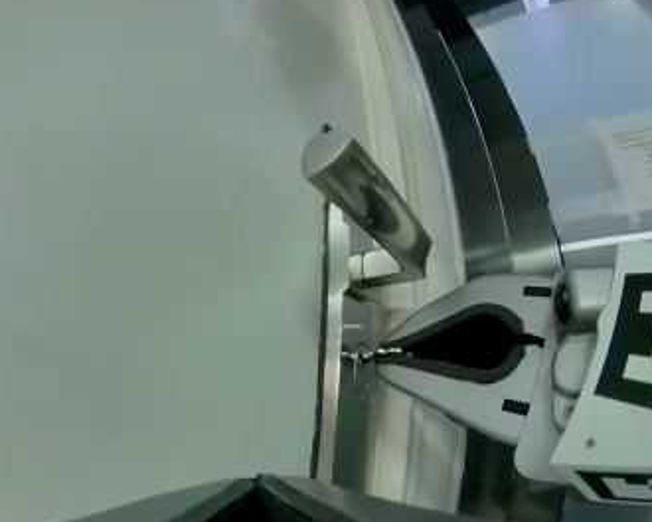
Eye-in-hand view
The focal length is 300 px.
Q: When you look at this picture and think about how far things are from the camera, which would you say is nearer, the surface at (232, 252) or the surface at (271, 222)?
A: the surface at (232, 252)
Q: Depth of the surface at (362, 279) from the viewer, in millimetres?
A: roughly 220 mm
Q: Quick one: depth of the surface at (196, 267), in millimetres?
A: roughly 128 mm
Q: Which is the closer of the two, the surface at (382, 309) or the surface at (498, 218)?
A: the surface at (382, 309)
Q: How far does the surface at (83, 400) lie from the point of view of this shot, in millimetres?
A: roughly 72 mm
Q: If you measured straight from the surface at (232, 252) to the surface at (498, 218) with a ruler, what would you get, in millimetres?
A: roughly 604 mm
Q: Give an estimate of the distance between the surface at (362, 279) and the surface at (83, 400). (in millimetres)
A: roughly 186 mm
